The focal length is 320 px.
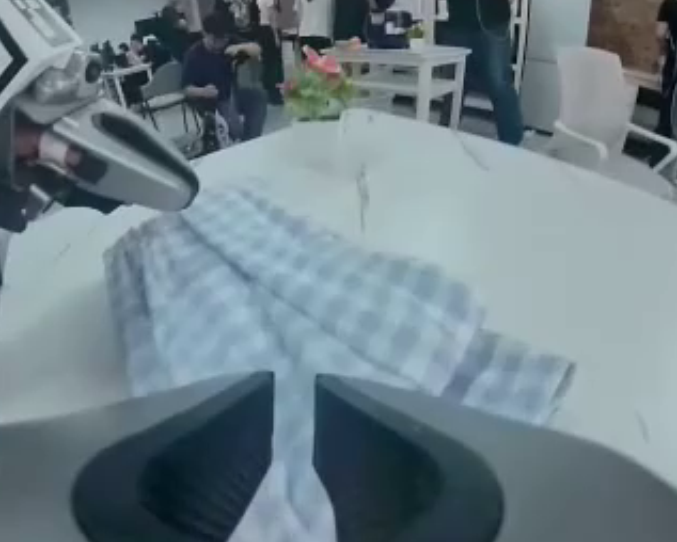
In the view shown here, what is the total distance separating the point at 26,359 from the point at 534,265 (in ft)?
1.424

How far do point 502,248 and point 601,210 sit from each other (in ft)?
0.587

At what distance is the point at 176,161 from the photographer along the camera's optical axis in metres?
0.221

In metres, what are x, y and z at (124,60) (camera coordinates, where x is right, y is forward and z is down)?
(-3.132, 3.462, -3.034)

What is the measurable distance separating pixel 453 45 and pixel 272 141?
202.6 cm

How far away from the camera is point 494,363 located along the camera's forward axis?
19.9cm

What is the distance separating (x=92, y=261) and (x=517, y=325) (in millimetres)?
384

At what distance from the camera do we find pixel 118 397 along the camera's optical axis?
17.7 centimetres

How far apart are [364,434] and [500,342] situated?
6.25 inches

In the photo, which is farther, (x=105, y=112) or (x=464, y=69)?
(x=464, y=69)

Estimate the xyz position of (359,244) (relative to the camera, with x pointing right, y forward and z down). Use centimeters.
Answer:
(2.0, 30.1, -2.5)

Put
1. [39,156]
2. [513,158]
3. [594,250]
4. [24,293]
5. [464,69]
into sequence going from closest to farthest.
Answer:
[39,156] < [24,293] < [594,250] < [513,158] < [464,69]

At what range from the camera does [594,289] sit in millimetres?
249

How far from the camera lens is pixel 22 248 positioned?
284 millimetres

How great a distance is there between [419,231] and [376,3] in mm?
1801

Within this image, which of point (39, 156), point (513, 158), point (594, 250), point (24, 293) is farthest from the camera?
point (513, 158)

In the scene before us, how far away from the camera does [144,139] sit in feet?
0.693

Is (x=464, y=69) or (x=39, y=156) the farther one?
(x=464, y=69)

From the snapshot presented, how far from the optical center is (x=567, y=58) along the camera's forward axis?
3.429ft

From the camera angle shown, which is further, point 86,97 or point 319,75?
point 319,75

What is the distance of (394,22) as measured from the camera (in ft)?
4.916

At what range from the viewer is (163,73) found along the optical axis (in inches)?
90.51

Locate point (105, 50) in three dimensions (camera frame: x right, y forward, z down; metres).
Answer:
(-3.586, 3.451, -3.337)
